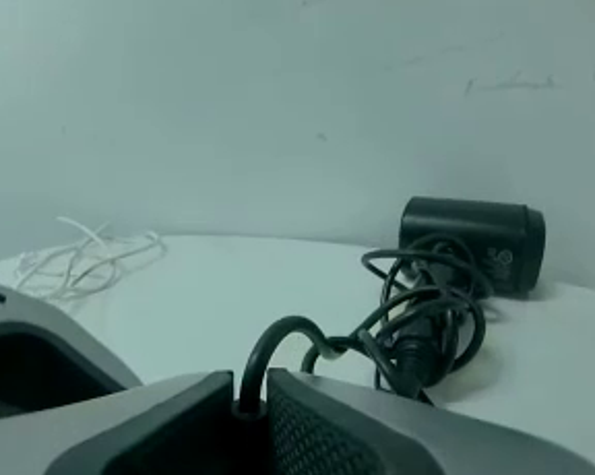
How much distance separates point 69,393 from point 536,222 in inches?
12.77

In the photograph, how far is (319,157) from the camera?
0.353 metres

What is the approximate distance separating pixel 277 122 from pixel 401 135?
0.459 ft

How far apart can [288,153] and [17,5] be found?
678 millimetres

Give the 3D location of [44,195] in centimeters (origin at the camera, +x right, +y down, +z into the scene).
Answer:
(-58.5, -9.4, 57.8)

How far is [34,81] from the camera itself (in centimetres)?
45.6

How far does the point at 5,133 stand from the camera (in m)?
0.559

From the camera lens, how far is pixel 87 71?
40.4cm

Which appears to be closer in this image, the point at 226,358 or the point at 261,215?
the point at 226,358

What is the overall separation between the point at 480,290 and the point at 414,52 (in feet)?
0.743

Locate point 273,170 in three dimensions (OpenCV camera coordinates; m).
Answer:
(-0.028, -0.083, 0.377)

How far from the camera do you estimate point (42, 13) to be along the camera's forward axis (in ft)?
1.251

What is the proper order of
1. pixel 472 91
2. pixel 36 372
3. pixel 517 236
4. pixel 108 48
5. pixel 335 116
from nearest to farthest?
pixel 36 372, pixel 517 236, pixel 472 91, pixel 335 116, pixel 108 48

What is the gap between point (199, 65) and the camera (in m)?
0.347

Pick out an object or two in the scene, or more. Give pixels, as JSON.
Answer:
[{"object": "black plug", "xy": [244, 461]}]

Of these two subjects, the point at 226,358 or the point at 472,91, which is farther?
the point at 472,91

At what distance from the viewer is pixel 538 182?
0.934 feet

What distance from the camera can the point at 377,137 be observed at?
323 mm
